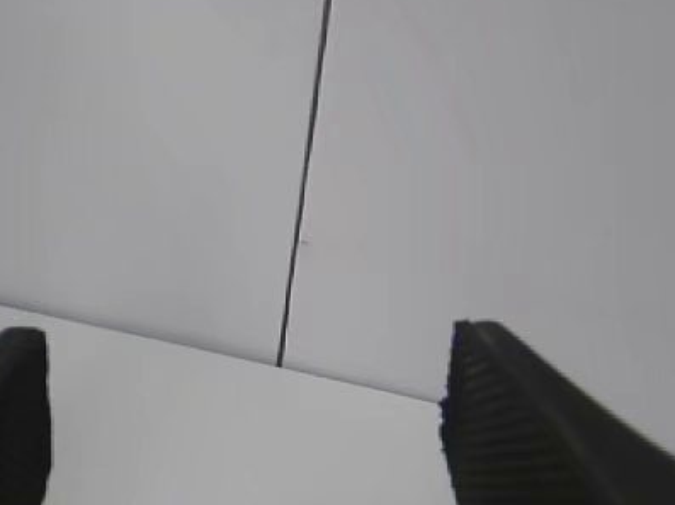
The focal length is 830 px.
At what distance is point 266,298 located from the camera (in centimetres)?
52.0

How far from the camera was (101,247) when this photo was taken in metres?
0.515

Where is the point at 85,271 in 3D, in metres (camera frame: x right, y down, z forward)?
(-0.162, 0.012, 0.526)

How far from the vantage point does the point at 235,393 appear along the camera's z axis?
0.489m

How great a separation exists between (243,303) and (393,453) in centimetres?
12.9

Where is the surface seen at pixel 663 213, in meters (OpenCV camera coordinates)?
(0.171, -0.021, 0.460)

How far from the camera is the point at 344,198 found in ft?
1.567

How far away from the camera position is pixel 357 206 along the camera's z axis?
47.9 cm

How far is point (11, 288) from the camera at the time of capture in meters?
0.540

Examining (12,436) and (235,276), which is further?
(235,276)

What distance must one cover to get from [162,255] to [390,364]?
15.8 cm

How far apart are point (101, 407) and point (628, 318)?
0.986 ft

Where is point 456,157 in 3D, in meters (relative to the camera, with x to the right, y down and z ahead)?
(0.064, -0.052, 0.458)

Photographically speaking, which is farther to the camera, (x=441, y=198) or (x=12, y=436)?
(x=441, y=198)

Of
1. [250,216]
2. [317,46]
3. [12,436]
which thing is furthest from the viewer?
[250,216]

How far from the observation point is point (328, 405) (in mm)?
496

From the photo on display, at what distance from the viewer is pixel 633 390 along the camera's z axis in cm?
51.7

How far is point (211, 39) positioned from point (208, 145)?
6.2 cm

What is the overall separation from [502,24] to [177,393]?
0.877ft

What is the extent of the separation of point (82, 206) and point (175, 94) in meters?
0.101

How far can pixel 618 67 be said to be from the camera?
42.5 cm

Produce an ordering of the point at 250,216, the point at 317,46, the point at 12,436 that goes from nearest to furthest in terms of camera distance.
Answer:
the point at 12,436, the point at 317,46, the point at 250,216
